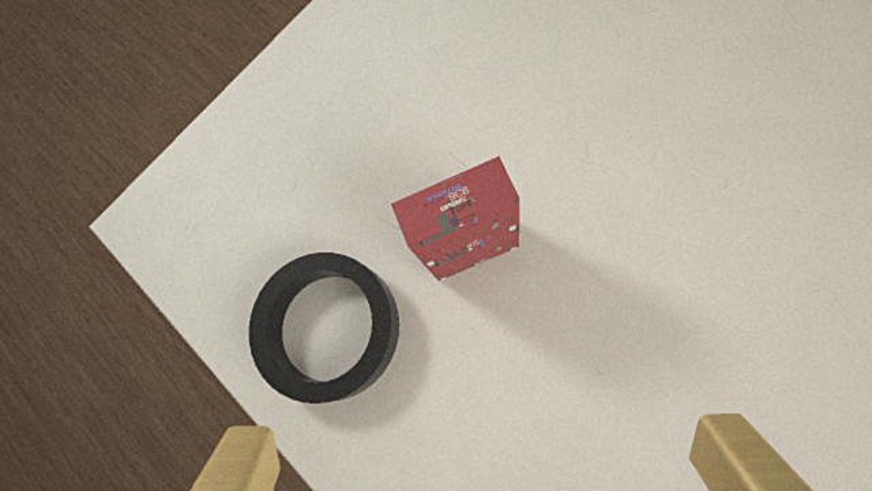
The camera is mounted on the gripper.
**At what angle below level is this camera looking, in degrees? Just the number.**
73

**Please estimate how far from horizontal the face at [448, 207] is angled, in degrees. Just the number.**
0

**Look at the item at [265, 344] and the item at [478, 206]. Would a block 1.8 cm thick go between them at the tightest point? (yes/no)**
Yes.

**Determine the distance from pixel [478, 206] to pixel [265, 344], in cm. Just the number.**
18.7

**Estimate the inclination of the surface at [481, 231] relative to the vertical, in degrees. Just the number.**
0

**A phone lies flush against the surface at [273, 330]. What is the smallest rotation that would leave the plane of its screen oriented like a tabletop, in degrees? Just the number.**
88

